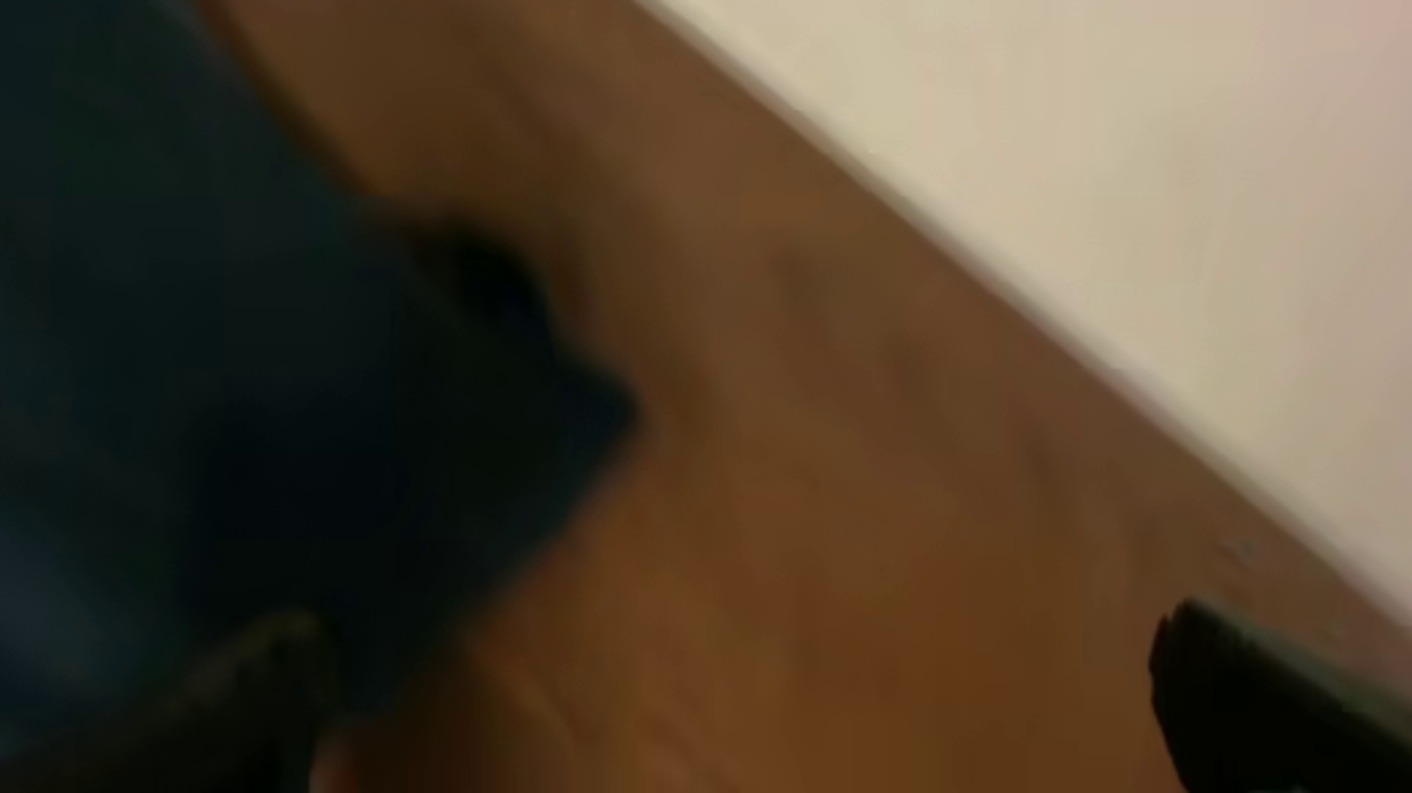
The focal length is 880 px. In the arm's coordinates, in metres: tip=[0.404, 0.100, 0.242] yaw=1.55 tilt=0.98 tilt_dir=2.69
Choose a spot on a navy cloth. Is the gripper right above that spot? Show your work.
Navy cloth: pixel (229, 426)
Going straight down, the gripper lands at: (348, 682)
Offset right in the picture ≈ -0.053 m
Offset up in the picture ≈ 0.083 m
Picture right, in the arm's axes = (cos(yaw), sin(yaw)) = (cos(1.55), sin(1.55)) = (0.021, 1.000)
Picture up, in the arm's axes = (-sin(yaw), cos(yaw)) = (-1.000, 0.021)
Move = offset right · picture right + offset up · picture up = -0.053 · (0.021, 1.000) + 0.083 · (-1.000, 0.021) = (-0.084, -0.051) m
New position = tip + move = (0.404, 0.100) + (-0.084, -0.051) = (0.320, 0.049) m
Length of the move = √((-0.084)² + (-0.051)²) = 0.098 m
Lined up (within 0.02 m)? 0.098 ≥ 0.02, so no
